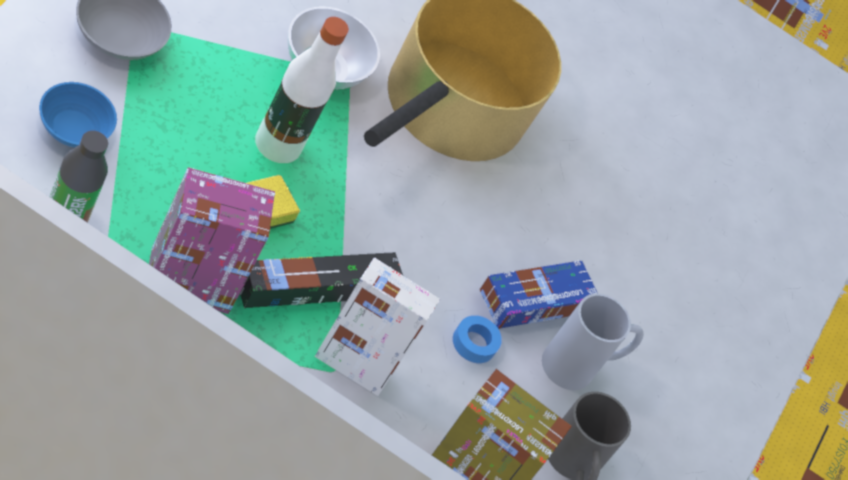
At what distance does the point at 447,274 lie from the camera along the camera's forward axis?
2654mm

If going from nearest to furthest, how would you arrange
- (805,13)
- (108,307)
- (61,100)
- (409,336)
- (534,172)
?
(108,307)
(409,336)
(61,100)
(534,172)
(805,13)

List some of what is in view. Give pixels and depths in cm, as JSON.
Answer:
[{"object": "mug", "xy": [589, 341], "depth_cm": 254.0}]

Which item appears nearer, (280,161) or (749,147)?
(280,161)

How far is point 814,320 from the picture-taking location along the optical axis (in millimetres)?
2827

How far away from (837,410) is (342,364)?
1.699 metres

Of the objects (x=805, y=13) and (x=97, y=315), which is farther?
(x=805, y=13)

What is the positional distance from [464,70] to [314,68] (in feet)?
1.211

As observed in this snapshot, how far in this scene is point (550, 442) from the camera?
238.0 cm

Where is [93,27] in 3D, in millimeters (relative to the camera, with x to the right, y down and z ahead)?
(-410, -264, 2672)

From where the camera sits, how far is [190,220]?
2.367m

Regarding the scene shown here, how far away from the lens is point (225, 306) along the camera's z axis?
8.174 ft

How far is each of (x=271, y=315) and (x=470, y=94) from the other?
18.96 inches

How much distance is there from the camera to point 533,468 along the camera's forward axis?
93.46 inches

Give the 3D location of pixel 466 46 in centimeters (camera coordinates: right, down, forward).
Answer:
(5.7, -25.9, 287.7)

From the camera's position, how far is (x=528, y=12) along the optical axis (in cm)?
280.1

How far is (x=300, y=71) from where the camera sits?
2.545 metres

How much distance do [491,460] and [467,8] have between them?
0.689m
